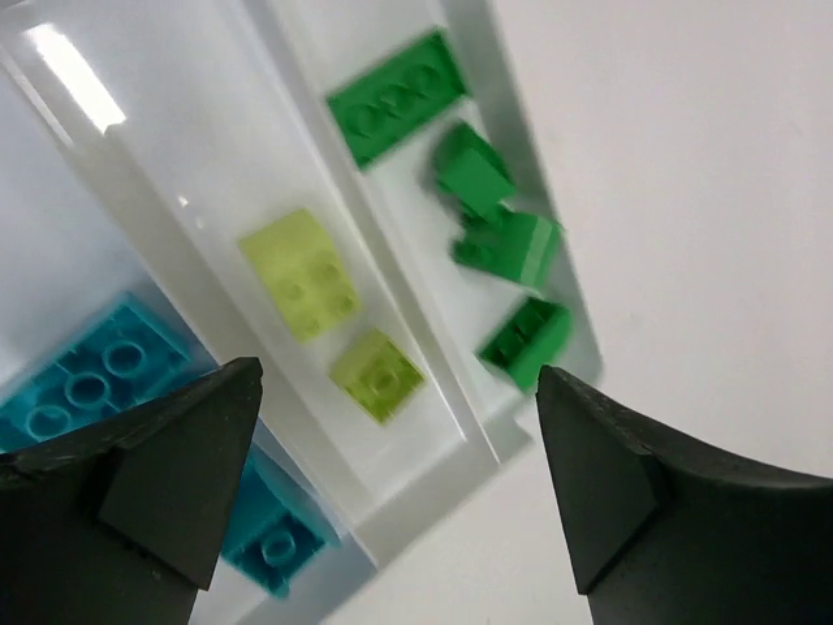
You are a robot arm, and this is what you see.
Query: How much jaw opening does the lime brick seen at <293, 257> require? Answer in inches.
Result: approximately 1.2 in
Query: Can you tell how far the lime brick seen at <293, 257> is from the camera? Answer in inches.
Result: approximately 8.0 in
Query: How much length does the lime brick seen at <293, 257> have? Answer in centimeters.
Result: approximately 4.9 cm
